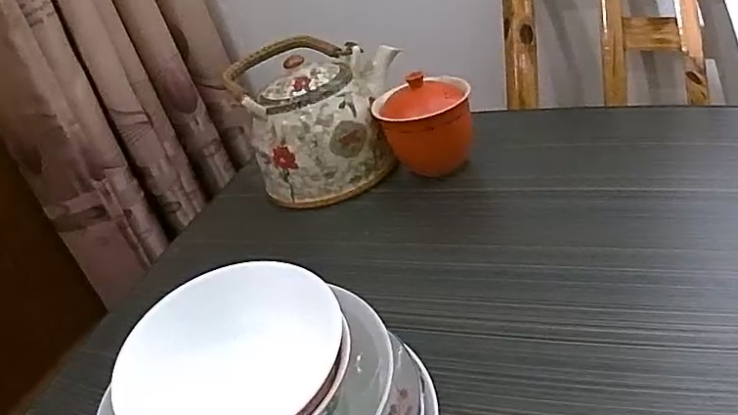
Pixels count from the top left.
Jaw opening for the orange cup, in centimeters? 8 centimeters
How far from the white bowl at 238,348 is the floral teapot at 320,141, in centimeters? 29 centimeters
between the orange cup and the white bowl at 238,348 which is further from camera The orange cup
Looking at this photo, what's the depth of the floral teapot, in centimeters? 52 centimeters
